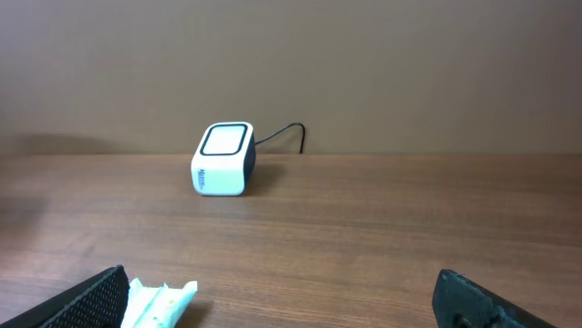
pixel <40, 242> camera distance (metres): 0.44
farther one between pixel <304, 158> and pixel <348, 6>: pixel <304, 158>
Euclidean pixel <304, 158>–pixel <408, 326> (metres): 0.38
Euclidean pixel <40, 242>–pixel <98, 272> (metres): 0.14
